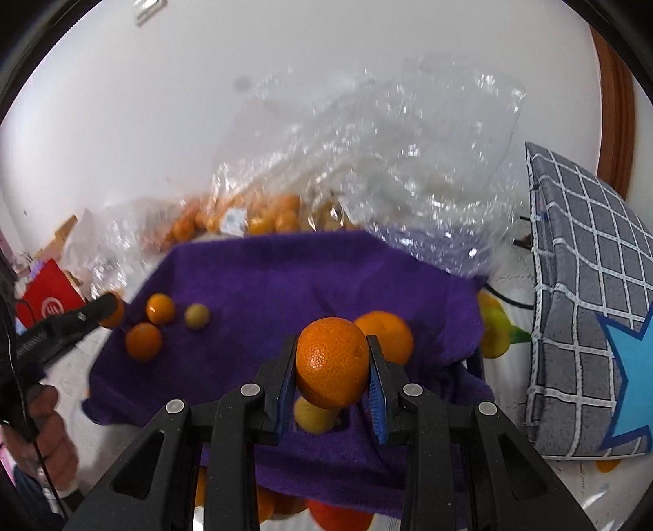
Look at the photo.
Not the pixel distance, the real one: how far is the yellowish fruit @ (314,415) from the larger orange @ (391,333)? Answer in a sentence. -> Measured in 3D, the distance from the yellowish fruit @ (314,415) to the larger orange @ (391,333) is 2.6 inches.
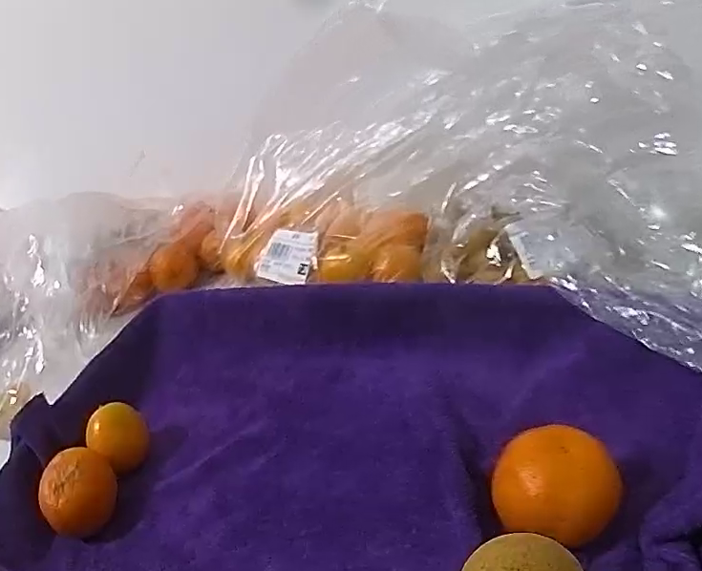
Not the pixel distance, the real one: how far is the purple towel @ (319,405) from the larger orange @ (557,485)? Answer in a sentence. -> Measured in 3D, the distance from the purple towel @ (319,405) to the larger orange @ (557,485) is 5.7 inches.
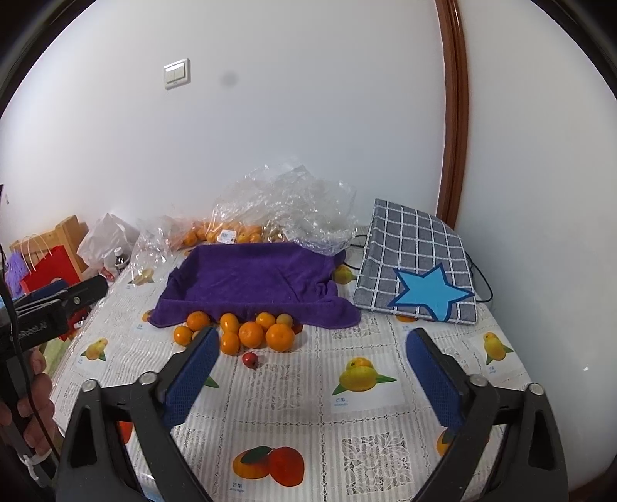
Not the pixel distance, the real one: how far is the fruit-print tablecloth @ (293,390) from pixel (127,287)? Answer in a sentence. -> Measured in 3D, the distance from the fruit-print tablecloth @ (293,390) to pixel (127,287) is 19.5 inches.
